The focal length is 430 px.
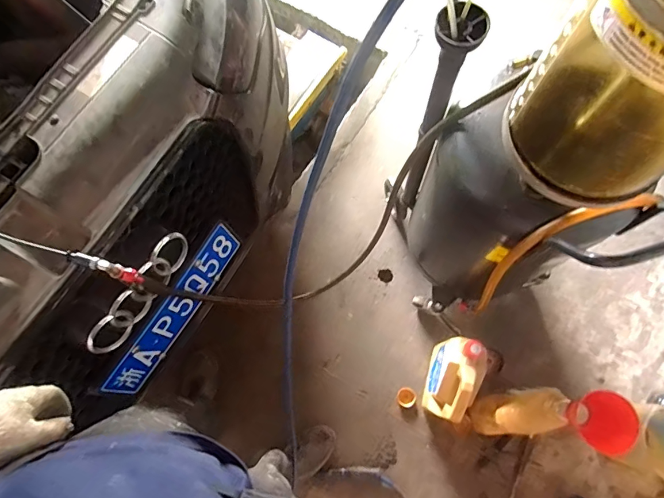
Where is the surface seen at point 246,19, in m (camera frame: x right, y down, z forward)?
(-0.204, -0.545, 1.037)

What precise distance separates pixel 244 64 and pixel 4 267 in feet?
2.155

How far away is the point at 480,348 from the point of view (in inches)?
40.74

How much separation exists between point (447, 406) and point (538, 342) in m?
0.431

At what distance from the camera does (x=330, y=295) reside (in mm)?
1378

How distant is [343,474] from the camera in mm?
1207

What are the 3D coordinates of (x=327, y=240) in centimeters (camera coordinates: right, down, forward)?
(-1.5, -2.8, 147.2)

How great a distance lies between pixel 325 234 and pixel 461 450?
0.784 meters

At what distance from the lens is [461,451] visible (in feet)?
3.982

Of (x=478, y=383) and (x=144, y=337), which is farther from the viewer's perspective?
(x=478, y=383)

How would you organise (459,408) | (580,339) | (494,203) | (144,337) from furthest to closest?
(580,339)
(459,408)
(144,337)
(494,203)

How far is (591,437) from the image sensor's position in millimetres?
860

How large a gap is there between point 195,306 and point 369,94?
1.061 m

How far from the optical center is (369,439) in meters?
1.248

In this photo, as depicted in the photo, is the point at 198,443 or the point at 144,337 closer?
the point at 198,443

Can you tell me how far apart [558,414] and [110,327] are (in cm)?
101.9

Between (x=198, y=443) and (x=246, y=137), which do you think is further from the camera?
(x=246, y=137)

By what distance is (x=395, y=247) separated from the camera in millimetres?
1410

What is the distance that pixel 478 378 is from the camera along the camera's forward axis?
1051 millimetres

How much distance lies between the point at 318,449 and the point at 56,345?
72.8 centimetres

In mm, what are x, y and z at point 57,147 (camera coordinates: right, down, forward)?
(-496, -183, 781)

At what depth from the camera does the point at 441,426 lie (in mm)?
1240

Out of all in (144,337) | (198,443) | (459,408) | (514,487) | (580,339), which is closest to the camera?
(198,443)
